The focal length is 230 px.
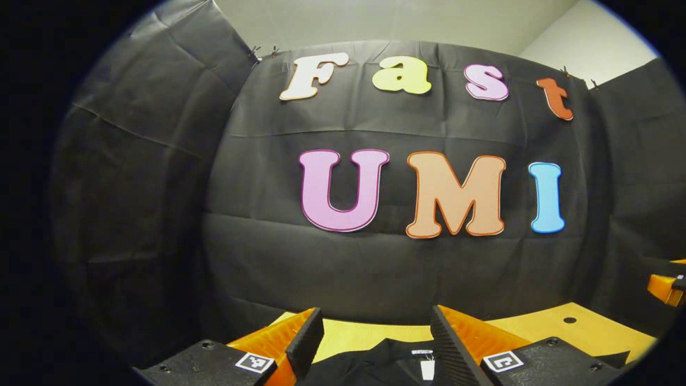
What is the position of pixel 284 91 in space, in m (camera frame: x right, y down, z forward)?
(-0.267, -0.493, 0.849)

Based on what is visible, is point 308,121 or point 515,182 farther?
point 308,121

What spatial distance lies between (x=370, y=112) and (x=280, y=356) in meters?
0.778

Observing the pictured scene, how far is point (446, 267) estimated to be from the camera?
57.8 cm

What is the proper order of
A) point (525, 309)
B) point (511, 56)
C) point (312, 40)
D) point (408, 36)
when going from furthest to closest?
1. point (312, 40)
2. point (408, 36)
3. point (511, 56)
4. point (525, 309)

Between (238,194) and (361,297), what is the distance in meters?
0.613

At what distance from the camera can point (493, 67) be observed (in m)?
0.631

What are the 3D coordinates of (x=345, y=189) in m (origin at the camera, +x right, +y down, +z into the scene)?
(0.008, -0.011, 0.703)

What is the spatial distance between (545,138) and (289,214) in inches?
39.51

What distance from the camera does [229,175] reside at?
820 millimetres

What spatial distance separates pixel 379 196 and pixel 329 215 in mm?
172

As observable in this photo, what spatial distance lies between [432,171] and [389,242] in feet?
0.914

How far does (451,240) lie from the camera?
588mm

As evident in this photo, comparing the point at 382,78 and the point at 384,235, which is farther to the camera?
the point at 382,78

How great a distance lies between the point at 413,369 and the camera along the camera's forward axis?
30.3cm

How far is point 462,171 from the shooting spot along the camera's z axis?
0.613 metres

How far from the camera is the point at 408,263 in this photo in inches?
23.98

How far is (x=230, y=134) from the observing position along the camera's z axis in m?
0.860

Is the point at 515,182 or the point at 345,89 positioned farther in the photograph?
the point at 345,89

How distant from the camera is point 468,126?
24.97 inches

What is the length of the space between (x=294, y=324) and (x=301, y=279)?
0.615m

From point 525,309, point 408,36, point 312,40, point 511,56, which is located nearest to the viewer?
point 525,309

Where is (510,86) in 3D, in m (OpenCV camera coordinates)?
(0.648, -0.515, 0.604)
